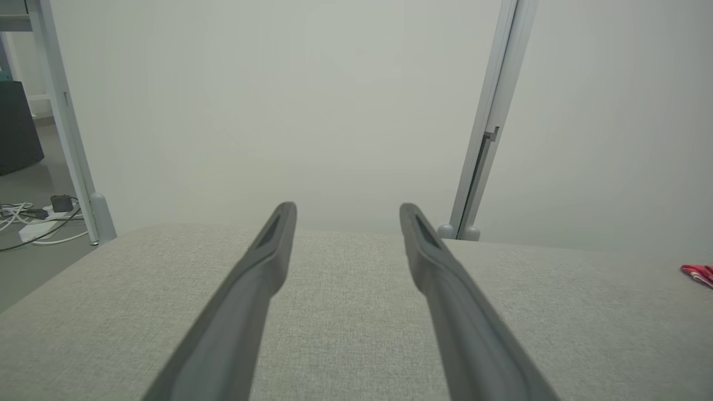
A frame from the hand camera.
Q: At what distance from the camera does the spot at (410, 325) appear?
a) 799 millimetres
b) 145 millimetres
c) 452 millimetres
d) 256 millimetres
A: d)
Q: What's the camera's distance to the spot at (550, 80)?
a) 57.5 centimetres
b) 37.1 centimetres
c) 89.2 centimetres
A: a)
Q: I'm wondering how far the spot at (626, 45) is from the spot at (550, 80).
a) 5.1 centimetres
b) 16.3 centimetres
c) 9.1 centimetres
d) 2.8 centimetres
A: b)
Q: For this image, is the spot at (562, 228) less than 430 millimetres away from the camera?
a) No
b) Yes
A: a)
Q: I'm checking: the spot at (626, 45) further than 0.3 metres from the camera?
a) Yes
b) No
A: a)
